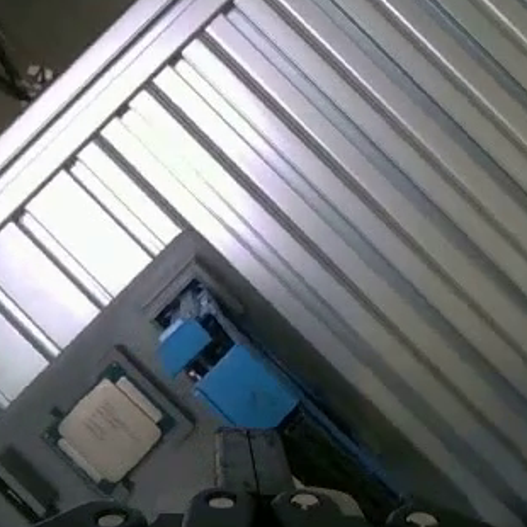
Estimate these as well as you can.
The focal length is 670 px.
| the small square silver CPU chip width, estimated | 5.0cm |
